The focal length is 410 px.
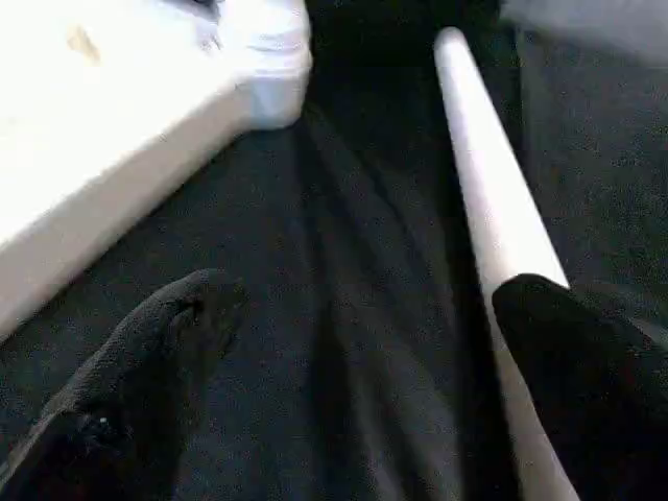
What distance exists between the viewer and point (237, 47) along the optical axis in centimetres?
21.6

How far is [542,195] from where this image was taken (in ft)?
0.817

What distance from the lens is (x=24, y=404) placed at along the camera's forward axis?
0.134 m

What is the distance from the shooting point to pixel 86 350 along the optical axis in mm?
147

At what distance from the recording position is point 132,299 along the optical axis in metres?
0.162

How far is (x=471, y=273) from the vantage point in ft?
0.659

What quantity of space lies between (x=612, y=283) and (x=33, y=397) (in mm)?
262

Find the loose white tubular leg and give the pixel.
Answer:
(490, 197)

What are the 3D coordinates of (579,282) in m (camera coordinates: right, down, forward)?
(0.127, 0.014, 0.211)

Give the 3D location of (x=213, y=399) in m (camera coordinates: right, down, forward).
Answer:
(-0.042, 0.051, 0.145)

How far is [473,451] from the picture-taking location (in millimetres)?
151

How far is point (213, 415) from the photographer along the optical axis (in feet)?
0.466
